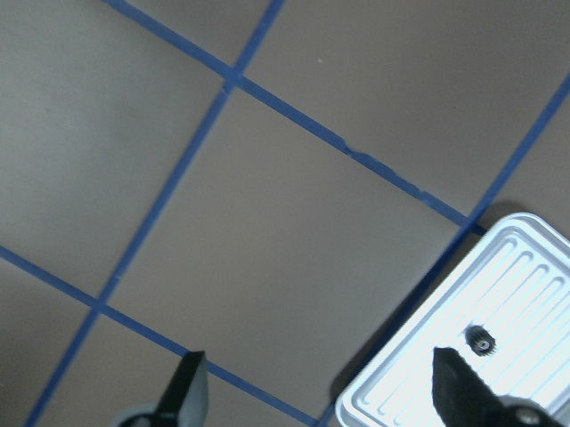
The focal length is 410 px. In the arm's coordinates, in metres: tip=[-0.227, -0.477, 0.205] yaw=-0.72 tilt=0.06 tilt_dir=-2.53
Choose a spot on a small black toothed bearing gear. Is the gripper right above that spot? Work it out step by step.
Small black toothed bearing gear: pixel (479, 340)
Going straight down, the gripper lands at: (304, 244)
Gap right in the image ~ 0.156 m
Gap up in the image ~ -0.088 m
Image right, in the arm's axes = (cos(yaw), sin(yaw)) = (cos(-0.72), sin(-0.72)) = (0.752, -0.659)
Image up, in the arm's axes = (-sin(yaw), cos(yaw)) = (0.659, 0.752)
Move = gap right * image right + gap up * image up = 0.156 * (0.752, -0.659) + (-0.088) * (0.659, 0.752) = (0.059, -0.169) m
New position = tip + move = (-0.227, -0.477) + (0.059, -0.169) = (-0.168, -0.646) m
Distance to move = sqrt(0.059**2 + (-0.169)**2) = 0.179 m
Lined up (within 0.02 m)? 0.179 >= 0.02, so no
